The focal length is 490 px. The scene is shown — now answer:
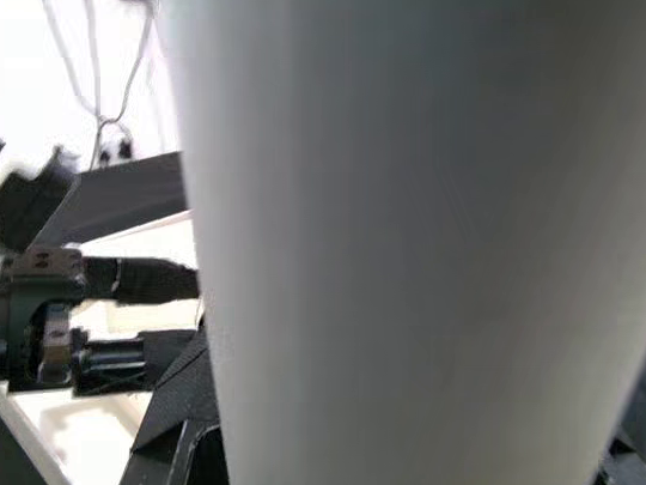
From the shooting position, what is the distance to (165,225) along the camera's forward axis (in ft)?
1.275

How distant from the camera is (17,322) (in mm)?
175

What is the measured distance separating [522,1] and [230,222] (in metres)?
0.037

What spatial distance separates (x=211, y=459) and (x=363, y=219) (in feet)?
0.132

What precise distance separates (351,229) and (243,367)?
2.5cm

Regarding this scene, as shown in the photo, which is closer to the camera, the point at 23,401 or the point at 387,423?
the point at 387,423

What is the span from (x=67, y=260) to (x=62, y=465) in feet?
0.315

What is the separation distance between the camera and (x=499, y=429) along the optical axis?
2.27 inches

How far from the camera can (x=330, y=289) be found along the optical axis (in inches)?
2.08

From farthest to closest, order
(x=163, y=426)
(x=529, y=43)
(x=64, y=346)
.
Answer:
(x=64, y=346)
(x=163, y=426)
(x=529, y=43)

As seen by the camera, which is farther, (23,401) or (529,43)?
(23,401)

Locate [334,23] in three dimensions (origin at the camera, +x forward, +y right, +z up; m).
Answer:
(0.045, 0.001, 0.021)

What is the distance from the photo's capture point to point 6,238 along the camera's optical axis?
0.160m

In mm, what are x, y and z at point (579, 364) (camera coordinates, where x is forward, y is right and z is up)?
(55, 29, -14)

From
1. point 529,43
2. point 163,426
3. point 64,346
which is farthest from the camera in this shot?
point 64,346

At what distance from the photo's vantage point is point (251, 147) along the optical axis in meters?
0.051

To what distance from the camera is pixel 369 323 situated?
0.174 ft

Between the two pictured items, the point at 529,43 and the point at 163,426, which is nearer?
the point at 529,43

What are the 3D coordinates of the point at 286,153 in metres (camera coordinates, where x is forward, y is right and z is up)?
(0.050, -0.004, 0.009)

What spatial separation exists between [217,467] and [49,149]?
0.137 metres

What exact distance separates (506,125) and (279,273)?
2.8 cm

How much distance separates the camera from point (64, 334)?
0.182 m

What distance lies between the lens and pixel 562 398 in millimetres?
57
